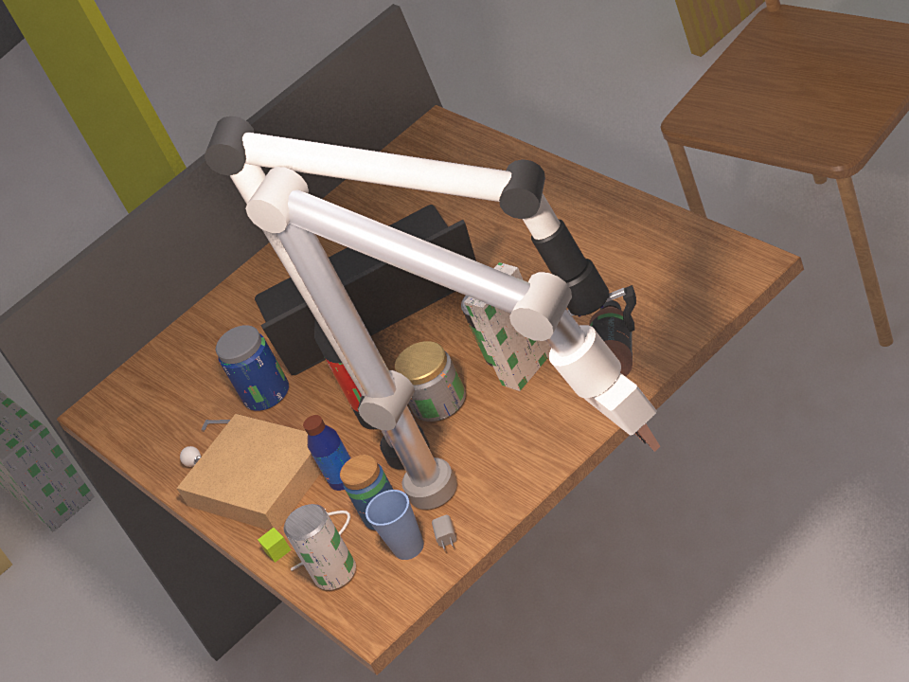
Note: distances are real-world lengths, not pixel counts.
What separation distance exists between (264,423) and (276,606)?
2.784 feet

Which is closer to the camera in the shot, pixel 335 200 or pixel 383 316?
pixel 383 316

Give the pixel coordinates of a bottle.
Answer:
(326, 450)

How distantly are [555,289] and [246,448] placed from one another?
2.565 ft

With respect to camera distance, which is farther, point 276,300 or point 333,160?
point 276,300

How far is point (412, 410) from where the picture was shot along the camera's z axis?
2916 millimetres

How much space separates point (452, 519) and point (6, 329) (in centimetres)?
86.2

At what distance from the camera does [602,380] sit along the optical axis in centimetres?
238.8

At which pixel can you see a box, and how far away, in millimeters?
(252, 473), 2895 millimeters

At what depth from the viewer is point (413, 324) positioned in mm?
3092

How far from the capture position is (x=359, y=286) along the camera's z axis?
2925mm

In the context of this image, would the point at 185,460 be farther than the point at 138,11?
No

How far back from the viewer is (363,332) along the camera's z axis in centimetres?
257.8

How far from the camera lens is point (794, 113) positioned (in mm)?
3530

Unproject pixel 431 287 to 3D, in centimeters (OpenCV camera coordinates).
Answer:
(-3.8, -8.6, 305.8)

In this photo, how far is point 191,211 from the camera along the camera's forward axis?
3.259m

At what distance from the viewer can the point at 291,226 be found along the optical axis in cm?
244.0

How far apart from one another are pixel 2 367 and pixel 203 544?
127.4 centimetres

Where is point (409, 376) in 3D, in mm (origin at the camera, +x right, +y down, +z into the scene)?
(-68, 54, 2853)
